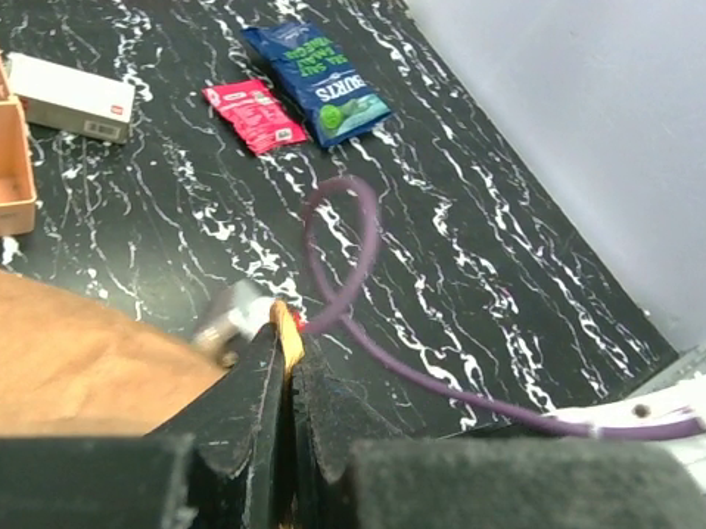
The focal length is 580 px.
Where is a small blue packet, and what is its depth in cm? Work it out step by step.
Location: (342, 108)
Edge pixels: (282, 24), (359, 133)
Size in pixels = sqrt((359 - 282)^2 + (133 - 24)^2) = 133 px
Actual size ≈ 17.5 cm
Distance from the camera = focal length * actual size / size in pixels = 580 * 17.5 / 133 = 76.3 cm
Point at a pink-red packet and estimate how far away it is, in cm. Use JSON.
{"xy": [243, 103], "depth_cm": 67.6}
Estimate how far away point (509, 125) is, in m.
0.91
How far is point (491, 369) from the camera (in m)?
0.61
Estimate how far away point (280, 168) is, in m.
0.65
